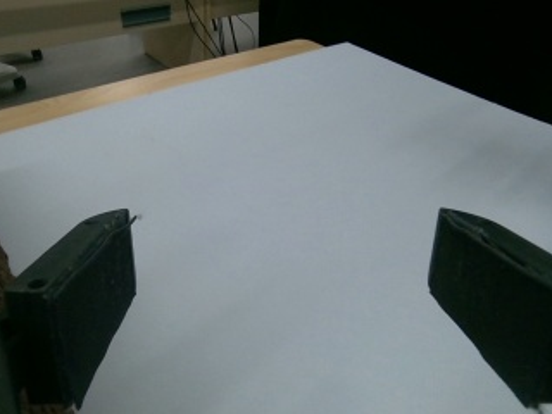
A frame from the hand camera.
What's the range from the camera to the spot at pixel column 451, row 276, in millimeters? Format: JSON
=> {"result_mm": 92}
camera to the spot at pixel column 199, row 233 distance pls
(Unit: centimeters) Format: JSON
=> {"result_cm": 29.6}
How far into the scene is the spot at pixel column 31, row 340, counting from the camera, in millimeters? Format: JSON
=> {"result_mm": 59}
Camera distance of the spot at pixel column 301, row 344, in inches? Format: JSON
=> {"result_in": 9.3}
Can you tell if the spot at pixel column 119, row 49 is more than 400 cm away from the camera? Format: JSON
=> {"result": false}
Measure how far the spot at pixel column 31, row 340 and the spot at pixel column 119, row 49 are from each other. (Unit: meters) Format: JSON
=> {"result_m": 2.245}
